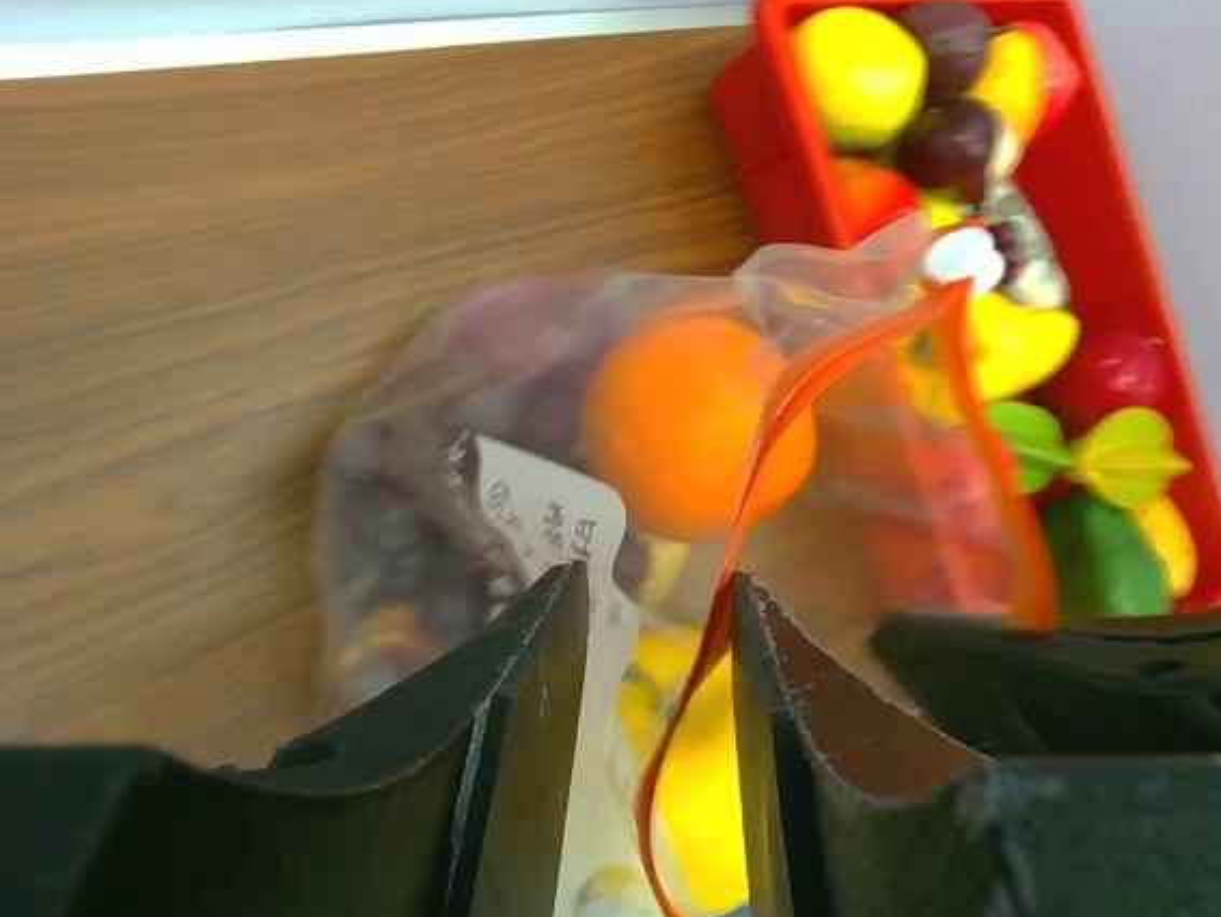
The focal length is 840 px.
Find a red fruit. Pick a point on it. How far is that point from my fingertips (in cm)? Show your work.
Where the fingertips would meet: pixel (657, 586), depth ≈ 14.8 cm
Red fruit: pixel (1114, 374), depth ≈ 54.7 cm
Forward = object depth − fingertip depth = 54.7 − 14.8 = 39.9 cm
Right of the fingertips ≈ 27.7 cm
Down from the fingertips ≈ -7.2 cm
Straight-line distance = √(forward² + right² + down²) = √(39.9² + 27.7² + (-7.2)²) = 49.1 cm
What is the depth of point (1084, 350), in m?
0.561
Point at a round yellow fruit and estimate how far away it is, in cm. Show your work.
Location: (859, 63)
Edge pixels: (835, 8), (894, 135)
Size in pixels = √((894 − 835)² + (135 − 8)²) = 140 px
True size ≈ 6.9 cm
Distance = focal length × true size ÷ size in pixels = 840 × 6.9 ÷ 140 = 41.4 cm
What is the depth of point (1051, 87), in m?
0.522
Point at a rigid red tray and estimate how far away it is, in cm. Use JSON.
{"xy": [1075, 182], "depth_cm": 57.8}
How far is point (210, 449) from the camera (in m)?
0.313
